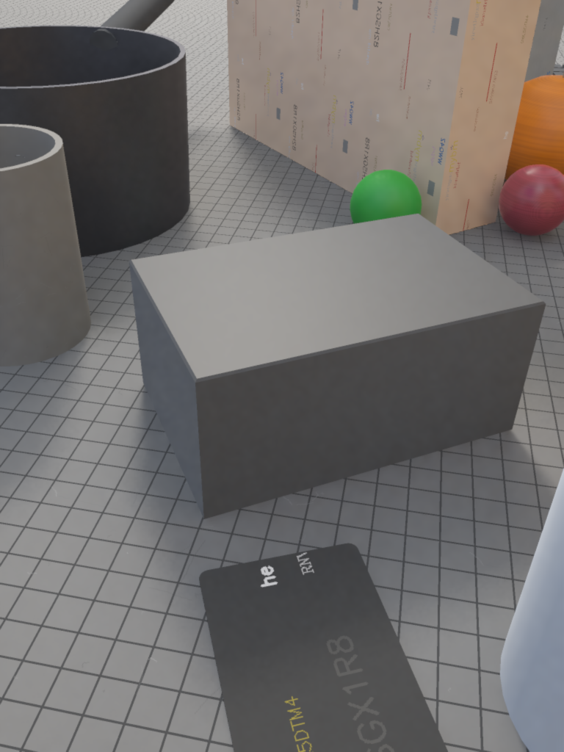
Q: quick q: the box at 327,355 farther from cam than the mug at 37,250?
A: Nope.
Q: the depth at the ball at 533,200? (in inches) Digits only.
A: 16.6
Q: How far does the surface at 168,405 lie from the point of view of this shot? (in inches) Digits only.
A: 10.5
